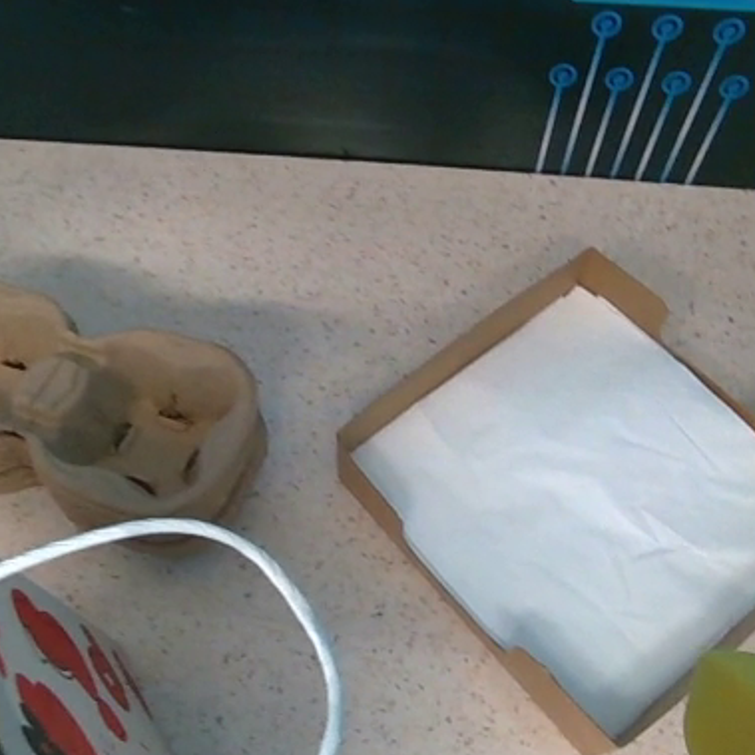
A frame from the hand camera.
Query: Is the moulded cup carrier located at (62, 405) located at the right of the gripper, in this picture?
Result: Nope
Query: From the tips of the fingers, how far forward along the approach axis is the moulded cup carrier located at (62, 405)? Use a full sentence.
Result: The forward distance from the fingertips along the tool axis to the moulded cup carrier located at (62, 405) is 28.8 cm.
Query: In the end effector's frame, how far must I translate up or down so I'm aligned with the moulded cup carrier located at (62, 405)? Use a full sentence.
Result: The up/down offset of the moulded cup carrier located at (62, 405) from the tool axis, in gripper coordinates, is 10.6 cm down.
